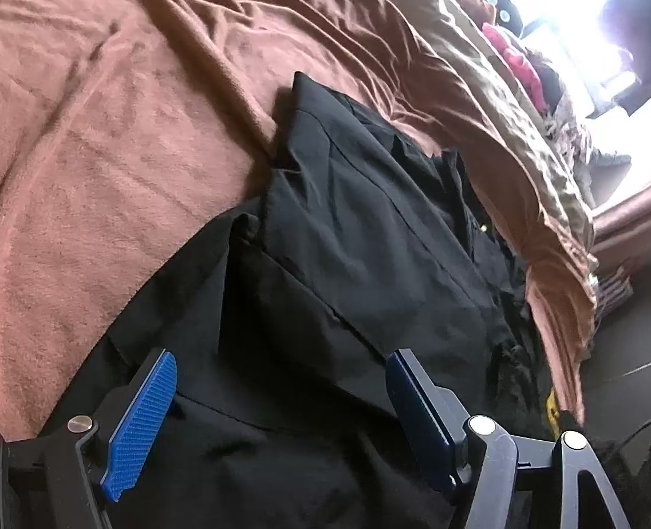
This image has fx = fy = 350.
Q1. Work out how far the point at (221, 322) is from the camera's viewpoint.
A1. 15.1 centimeters

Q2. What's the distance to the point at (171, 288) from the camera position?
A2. 13.2 centimeters

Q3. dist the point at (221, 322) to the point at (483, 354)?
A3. 26.3 centimeters

